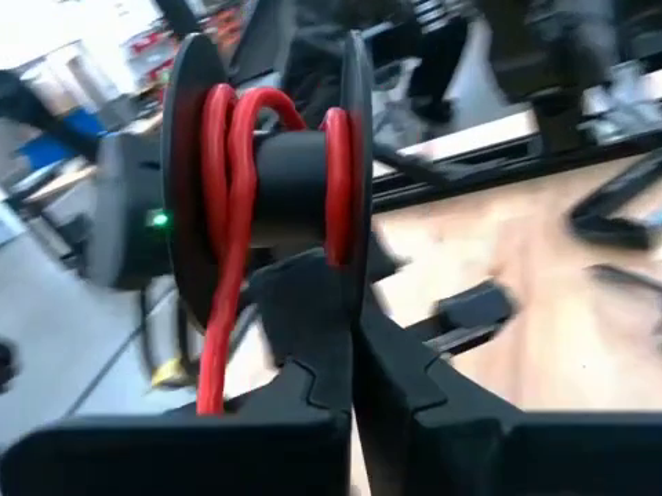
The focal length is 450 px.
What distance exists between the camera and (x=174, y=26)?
0.528 metres

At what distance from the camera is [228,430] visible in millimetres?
34

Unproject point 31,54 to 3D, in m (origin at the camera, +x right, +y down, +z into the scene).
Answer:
(-3.006, -1.942, 4.240)

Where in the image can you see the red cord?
(215, 331)

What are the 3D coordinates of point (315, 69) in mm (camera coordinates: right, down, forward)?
(-9, -98, 244)

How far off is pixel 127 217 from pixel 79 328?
306.8cm

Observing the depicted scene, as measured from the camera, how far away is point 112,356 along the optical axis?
2.291 m

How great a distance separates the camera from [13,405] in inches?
92.54

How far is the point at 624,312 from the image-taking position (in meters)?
0.341

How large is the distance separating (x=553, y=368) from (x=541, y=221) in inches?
7.17

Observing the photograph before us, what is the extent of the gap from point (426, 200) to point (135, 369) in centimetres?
194.8

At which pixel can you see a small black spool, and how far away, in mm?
(272,164), 103 mm

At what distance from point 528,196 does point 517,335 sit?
19.7 cm

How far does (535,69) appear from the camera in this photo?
43.6 cm

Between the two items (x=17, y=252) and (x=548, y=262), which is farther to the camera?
(x=17, y=252)

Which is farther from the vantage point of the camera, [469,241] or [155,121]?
[155,121]

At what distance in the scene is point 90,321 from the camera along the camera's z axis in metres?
2.787

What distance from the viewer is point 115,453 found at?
0.034 meters
